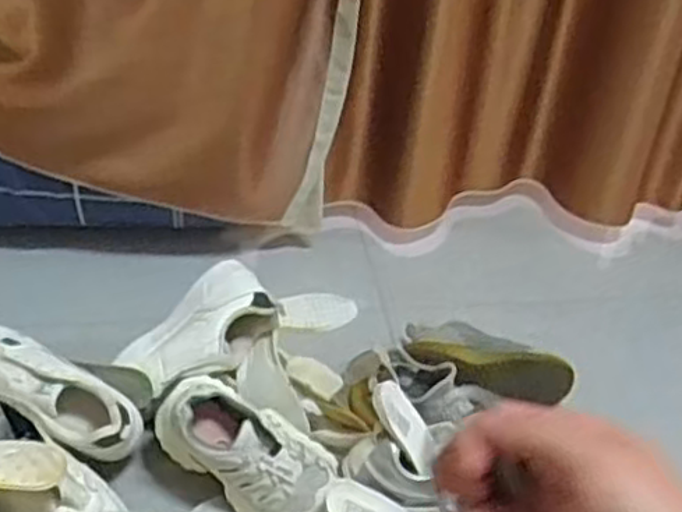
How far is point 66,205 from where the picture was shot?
1478 millimetres

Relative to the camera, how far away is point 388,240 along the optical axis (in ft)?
5.523

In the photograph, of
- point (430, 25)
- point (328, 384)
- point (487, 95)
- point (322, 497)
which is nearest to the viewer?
point (322, 497)

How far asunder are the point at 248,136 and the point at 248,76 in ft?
0.356

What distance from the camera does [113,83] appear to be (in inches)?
50.22

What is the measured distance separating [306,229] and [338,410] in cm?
46.0

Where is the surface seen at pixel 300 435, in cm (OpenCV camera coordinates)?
(-5.3, 23.4, 116.8)

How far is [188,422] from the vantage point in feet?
3.526

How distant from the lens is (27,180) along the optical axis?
1444mm

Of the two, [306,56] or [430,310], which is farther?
[430,310]

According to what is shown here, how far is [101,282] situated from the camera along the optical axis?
5.069 ft

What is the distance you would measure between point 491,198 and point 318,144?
17.70 inches

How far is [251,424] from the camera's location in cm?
108.7

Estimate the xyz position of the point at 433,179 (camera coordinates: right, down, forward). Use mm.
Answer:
(166, -138, 1658)

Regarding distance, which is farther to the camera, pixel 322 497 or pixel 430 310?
pixel 430 310

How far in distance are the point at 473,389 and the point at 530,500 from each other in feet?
2.761

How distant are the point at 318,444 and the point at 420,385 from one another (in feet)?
0.618

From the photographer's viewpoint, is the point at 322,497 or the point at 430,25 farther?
the point at 430,25

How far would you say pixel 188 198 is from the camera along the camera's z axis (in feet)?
4.744

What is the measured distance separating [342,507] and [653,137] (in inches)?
38.40

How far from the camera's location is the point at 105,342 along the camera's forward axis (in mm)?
1451

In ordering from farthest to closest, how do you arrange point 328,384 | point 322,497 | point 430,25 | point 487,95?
1. point 487,95
2. point 430,25
3. point 328,384
4. point 322,497

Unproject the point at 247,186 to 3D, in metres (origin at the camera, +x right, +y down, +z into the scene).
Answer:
(-0.150, -0.111, 1.457)
